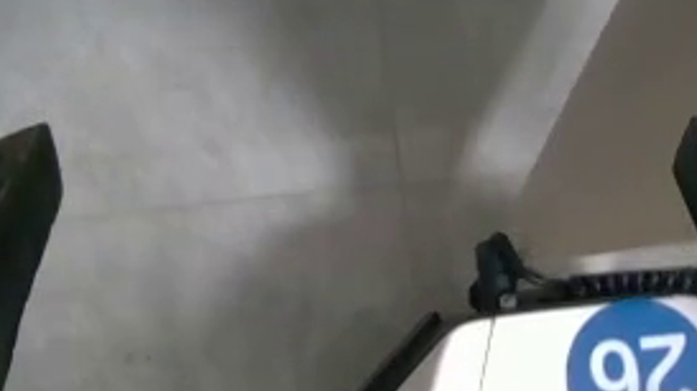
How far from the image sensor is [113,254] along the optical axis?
28.47 inches

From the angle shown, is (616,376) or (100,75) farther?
(100,75)

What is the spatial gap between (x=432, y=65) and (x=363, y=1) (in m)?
0.088

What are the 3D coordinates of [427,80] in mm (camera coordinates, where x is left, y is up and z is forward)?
(-72, 107, 773)

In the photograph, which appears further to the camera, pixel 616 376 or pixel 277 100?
pixel 277 100

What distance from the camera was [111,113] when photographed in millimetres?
736

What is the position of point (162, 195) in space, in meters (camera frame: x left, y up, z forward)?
(0.168, 0.000, 0.734)

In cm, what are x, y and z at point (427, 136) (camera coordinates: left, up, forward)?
(-7.1, 5.4, 76.7)

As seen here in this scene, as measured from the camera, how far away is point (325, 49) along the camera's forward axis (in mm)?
766

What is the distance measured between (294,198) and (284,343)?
5.11 inches

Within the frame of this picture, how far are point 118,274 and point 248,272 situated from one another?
0.376 ft

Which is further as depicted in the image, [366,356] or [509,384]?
[366,356]

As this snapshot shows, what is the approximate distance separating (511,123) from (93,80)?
38.6cm

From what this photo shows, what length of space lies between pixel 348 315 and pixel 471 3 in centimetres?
31.3

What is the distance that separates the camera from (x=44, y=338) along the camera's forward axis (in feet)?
2.325

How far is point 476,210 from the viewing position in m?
0.764

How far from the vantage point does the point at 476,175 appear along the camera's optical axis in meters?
0.768

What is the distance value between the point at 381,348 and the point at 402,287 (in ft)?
0.189

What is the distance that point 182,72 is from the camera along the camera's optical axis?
2.454 feet

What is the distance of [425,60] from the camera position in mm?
774

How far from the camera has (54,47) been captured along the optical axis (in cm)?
73.7
